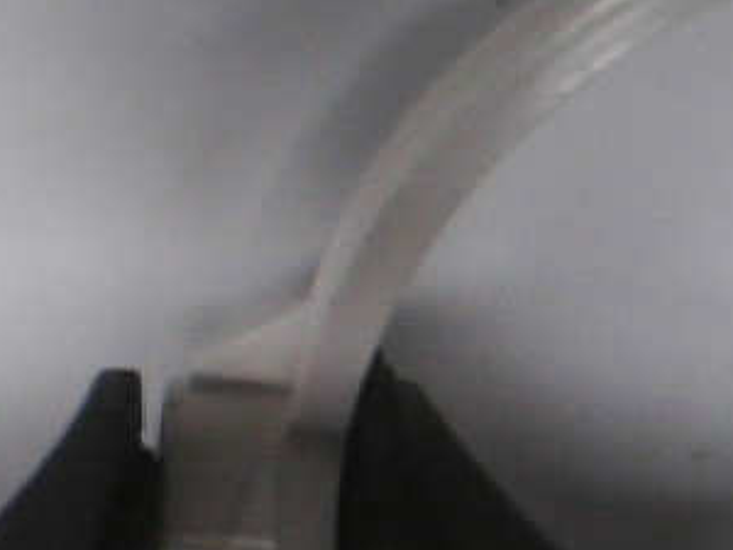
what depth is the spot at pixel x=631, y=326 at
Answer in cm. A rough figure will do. Around 15 cm.
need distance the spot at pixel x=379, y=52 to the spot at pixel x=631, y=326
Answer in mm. Around 46 mm.
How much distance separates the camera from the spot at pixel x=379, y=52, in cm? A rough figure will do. Around 14 cm.
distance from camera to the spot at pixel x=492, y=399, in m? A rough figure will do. Around 0.15 m.
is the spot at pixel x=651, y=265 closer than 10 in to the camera Yes.
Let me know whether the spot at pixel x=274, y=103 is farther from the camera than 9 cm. Yes.
